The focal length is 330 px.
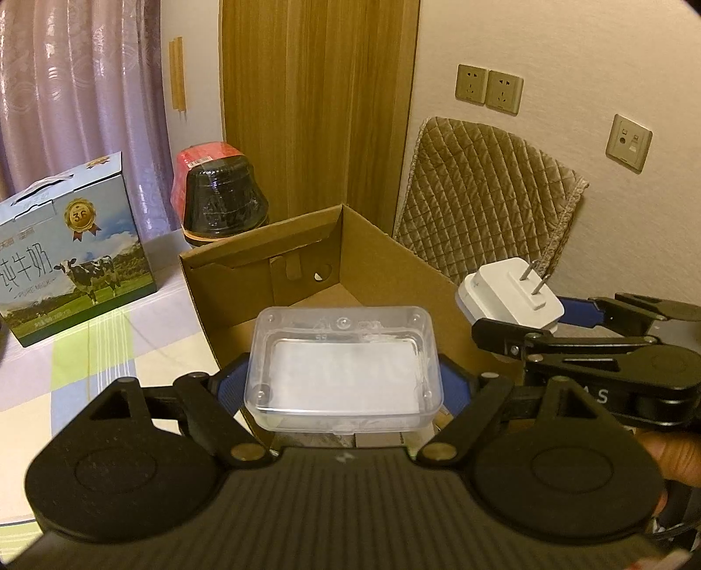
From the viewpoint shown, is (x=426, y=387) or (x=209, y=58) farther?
(x=209, y=58)

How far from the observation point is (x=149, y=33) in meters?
0.791

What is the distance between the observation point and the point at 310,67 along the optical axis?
55.6 cm

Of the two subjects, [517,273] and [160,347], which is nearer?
[517,273]

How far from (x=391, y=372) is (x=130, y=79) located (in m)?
1.342

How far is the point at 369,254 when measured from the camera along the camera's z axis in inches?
15.33

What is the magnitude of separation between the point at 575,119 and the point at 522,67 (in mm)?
155

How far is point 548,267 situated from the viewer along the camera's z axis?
0.609m

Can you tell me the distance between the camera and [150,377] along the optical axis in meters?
0.331

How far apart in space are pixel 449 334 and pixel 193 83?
2.464ft

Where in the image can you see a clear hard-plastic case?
[343, 367]

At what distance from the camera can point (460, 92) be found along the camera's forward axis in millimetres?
645

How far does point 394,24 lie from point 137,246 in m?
0.720

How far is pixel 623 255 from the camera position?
1.565ft

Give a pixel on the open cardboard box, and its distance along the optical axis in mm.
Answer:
(385,267), 371 mm

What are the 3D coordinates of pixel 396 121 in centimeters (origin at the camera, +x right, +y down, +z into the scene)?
(13.5, -41.1, 77.9)

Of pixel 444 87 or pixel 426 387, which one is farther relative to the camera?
pixel 444 87

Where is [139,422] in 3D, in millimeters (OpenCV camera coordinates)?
(-51, 36, 64)

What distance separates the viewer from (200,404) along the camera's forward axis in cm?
7.7
